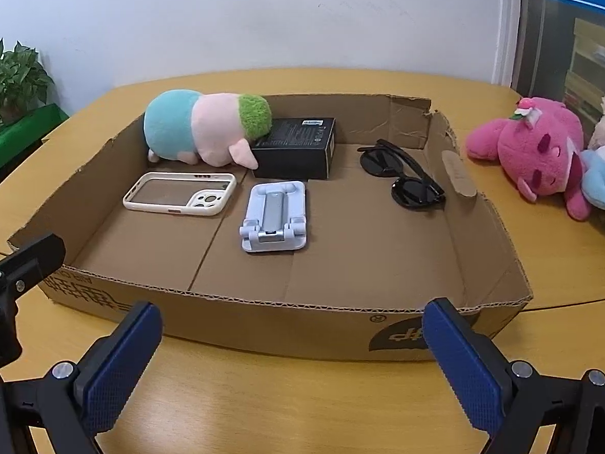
Determine the physical width of the pale phone stand located at (274, 224). The real width of the pale phone stand located at (274, 224) is roughly 6.4 cm.
Estimate the real-world distance between the pale phone stand located at (274, 224) and the shallow cardboard box located at (348, 296). In the real scene, the pale phone stand located at (274, 224) and the shallow cardboard box located at (348, 296) are separated by 10.1 cm, point to point.
what depth is the pale phone stand located at (274, 224) at The estimated depth of the pale phone stand located at (274, 224) from the camera is 31.2 cm.
Nearer to camera: the shallow cardboard box located at (348, 296), or the pink plush? Comparing the shallow cardboard box located at (348, 296) and the pink plush, the smaller distance from the camera belongs to the shallow cardboard box.
